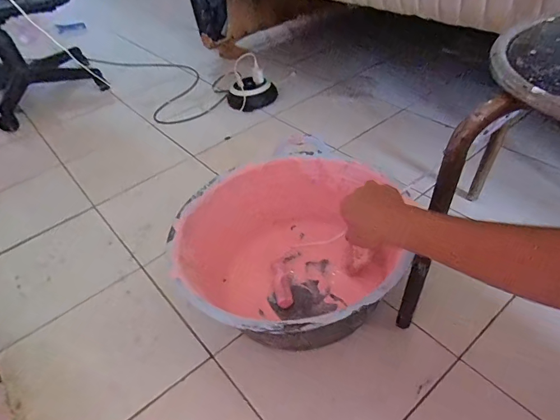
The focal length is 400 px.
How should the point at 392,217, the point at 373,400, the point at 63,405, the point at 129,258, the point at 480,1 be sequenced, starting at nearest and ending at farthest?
the point at 392,217
the point at 373,400
the point at 63,405
the point at 480,1
the point at 129,258

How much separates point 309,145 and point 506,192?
54.6cm

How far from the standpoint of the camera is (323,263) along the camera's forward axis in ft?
2.70

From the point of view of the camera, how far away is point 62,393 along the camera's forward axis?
70.8 centimetres

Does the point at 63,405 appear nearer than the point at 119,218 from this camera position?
Yes

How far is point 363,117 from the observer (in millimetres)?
1317

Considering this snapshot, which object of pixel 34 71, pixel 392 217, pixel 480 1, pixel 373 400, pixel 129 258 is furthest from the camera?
pixel 34 71

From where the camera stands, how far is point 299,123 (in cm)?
134.6

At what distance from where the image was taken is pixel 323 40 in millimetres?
1535

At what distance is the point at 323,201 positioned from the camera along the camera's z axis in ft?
2.80

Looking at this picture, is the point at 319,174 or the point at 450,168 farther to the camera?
the point at 319,174

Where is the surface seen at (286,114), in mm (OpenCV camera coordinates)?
(26, -316, 1333)

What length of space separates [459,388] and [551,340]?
173mm

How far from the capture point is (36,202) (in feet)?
4.01

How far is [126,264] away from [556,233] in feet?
2.83

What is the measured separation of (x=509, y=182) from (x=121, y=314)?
0.96 metres

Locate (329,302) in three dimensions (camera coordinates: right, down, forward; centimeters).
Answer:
(9.7, 17.7, 75.2)

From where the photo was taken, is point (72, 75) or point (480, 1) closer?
point (480, 1)

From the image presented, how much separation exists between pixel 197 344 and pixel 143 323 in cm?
13.0

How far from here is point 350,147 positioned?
1.11 metres

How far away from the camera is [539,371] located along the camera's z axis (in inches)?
23.13

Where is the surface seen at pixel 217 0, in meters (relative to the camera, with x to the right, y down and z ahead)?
(-0.254, -0.870, 1.715)

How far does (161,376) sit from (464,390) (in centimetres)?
50.5
